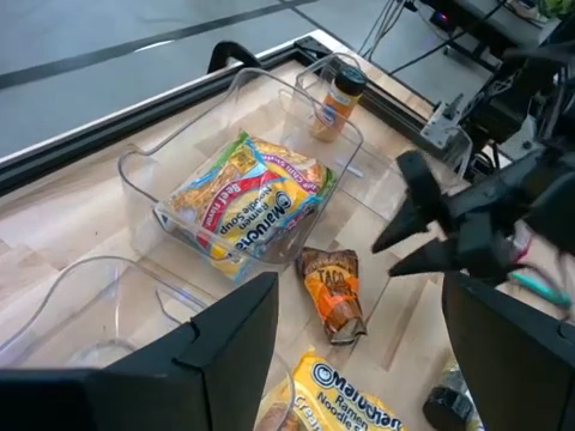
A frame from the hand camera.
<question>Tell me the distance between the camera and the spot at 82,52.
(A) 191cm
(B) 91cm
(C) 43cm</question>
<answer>A</answer>
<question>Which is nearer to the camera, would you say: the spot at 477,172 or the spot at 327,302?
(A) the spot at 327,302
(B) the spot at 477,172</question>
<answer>A</answer>
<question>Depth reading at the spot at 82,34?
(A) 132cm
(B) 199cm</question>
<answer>B</answer>
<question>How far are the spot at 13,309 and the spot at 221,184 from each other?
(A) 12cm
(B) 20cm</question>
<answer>B</answer>
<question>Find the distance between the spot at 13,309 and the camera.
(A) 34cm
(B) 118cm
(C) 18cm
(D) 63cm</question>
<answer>A</answer>
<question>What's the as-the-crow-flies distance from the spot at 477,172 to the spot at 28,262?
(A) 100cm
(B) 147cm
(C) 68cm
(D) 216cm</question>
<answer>C</answer>
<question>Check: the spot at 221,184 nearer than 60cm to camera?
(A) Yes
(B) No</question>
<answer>A</answer>
